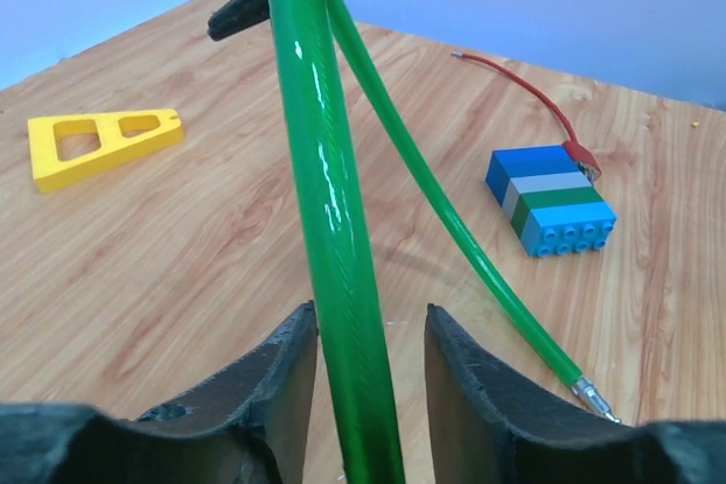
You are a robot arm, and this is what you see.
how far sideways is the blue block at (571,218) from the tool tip For the blue block at (571,218): 14.3 centimeters right.
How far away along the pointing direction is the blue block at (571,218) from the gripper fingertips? Roughly 17.5 centimeters.
